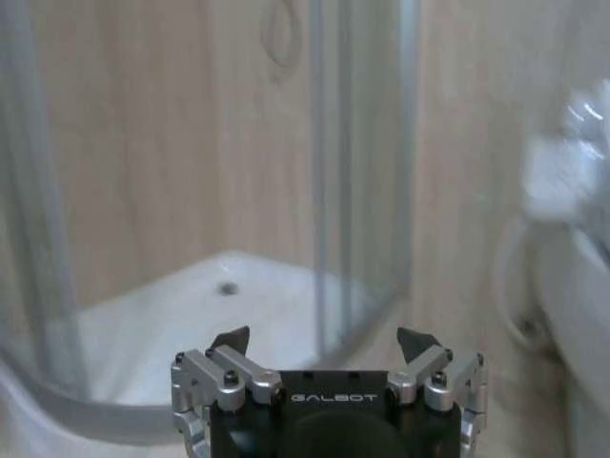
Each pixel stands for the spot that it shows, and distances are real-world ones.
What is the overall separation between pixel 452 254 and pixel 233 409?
893 millimetres

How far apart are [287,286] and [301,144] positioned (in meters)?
0.40

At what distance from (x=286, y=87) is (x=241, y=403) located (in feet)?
3.59

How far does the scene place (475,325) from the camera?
0.89 meters

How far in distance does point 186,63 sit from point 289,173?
20.68 inches

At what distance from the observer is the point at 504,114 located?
781mm

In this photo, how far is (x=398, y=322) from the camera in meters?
0.97

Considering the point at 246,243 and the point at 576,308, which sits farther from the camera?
the point at 246,243

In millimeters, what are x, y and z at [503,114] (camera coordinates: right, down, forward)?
(497, -229, 782)

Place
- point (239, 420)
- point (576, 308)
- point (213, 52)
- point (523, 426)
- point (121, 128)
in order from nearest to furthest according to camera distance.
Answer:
1. point (239, 420)
2. point (576, 308)
3. point (523, 426)
4. point (121, 128)
5. point (213, 52)

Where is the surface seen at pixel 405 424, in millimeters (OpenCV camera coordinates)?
(39, 56, 123)

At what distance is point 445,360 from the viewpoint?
0.16m

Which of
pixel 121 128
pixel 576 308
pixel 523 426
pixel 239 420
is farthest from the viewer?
pixel 121 128

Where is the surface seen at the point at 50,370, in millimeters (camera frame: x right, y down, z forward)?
(-528, 209, 632)

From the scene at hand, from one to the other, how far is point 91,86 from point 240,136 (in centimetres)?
51.1

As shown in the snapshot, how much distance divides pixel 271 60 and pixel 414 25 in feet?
1.70

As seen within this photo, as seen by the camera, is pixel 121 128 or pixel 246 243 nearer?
pixel 121 128

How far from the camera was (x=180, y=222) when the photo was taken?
1260 millimetres

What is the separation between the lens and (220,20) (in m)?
1.26

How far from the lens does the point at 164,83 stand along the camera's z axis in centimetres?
115.1

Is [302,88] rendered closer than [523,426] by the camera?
No

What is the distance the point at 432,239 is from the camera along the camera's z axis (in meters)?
0.93

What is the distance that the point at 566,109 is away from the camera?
0.71m
